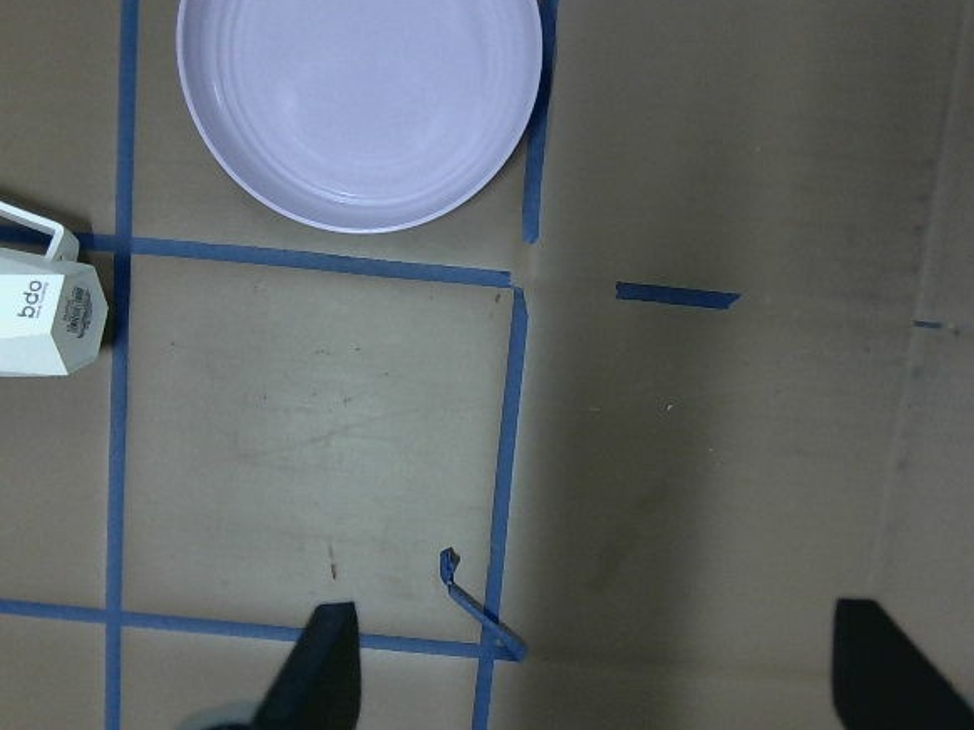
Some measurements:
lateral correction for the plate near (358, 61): Left.
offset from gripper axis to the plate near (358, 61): 11.6 cm to the left, 18.0 cm up.
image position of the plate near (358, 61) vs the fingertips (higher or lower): Higher.
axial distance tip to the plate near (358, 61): 30.0 cm.
